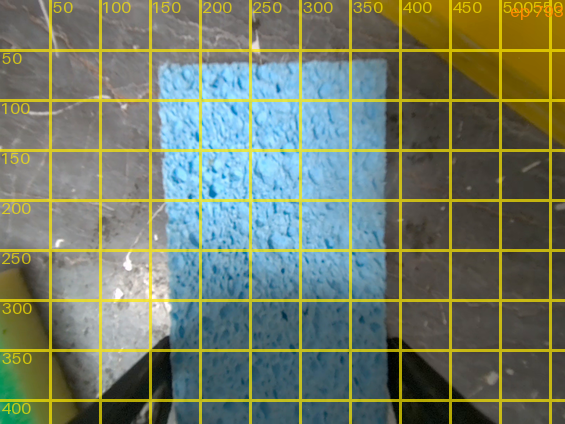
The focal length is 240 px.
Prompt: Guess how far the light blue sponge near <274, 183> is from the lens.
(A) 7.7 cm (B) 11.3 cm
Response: (A)

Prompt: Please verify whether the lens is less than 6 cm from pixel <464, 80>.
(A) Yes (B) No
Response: (B)

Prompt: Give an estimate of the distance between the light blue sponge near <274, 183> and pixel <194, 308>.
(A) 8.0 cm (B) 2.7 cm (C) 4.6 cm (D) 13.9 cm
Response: (C)

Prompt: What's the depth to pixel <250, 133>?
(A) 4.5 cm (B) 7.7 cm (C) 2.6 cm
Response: (B)

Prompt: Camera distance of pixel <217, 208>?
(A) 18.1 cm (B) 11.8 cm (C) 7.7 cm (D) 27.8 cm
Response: (C)

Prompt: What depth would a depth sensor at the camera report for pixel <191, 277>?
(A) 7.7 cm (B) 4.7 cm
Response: (A)

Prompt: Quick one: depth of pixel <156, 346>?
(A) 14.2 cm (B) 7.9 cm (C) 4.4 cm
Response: (B)

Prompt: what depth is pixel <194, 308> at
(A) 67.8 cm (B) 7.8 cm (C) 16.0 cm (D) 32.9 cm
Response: (B)

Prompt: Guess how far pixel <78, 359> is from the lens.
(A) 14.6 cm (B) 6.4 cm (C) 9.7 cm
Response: (C)

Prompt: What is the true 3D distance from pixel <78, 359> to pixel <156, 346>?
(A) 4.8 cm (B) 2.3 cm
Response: (A)

